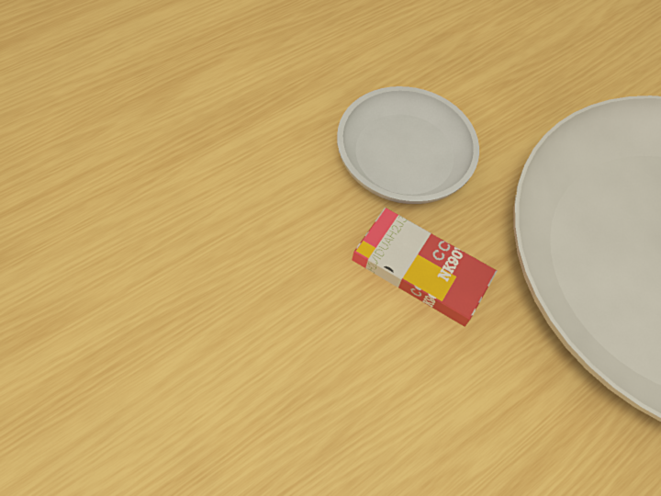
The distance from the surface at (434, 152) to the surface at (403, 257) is 9.2 cm.
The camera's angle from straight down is 29 deg.
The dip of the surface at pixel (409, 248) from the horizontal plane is 0 deg.
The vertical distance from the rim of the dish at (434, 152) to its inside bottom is 1.3 cm.
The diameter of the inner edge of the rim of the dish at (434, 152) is 8.7 cm.
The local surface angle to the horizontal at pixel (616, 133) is 31 deg.
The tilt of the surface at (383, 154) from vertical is 90 deg.
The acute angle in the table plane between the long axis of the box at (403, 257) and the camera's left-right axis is 32 deg.
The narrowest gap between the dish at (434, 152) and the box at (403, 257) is 0.6 cm.
